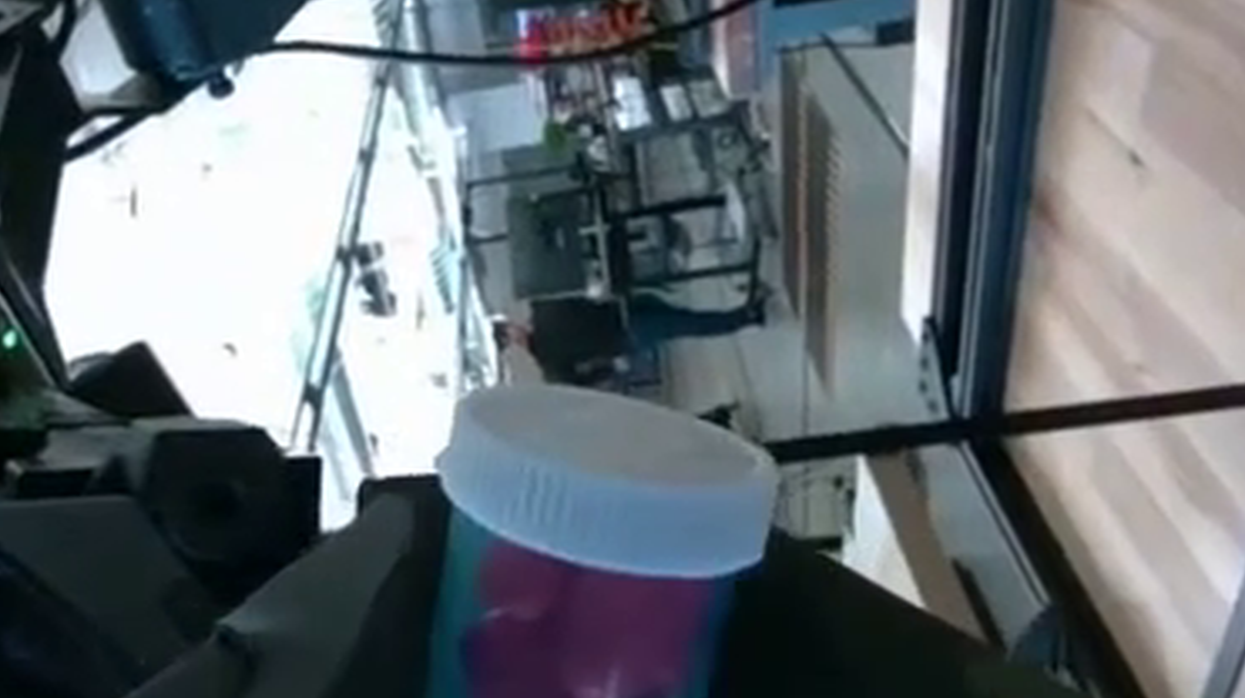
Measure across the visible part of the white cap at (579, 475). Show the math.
True size ~ 2.6 cm
Edge pixels: (452, 443), (771, 523)
Apparent size = sqrt((771 - 452)**2 + (523 - 443)**2) = 329 px
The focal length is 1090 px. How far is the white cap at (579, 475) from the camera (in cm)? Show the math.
Distance from the camera = focal length * true size / apparent size = 1090 * 2.6 / 329 = 8.6 cm
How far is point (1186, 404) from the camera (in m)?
0.349
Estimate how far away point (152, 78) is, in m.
0.482
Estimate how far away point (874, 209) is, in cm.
358.4
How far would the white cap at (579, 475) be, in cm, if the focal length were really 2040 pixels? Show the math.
Distance from the camera = focal length * true size / apparent size = 2040 * 2.6 / 329 = 16.1 cm
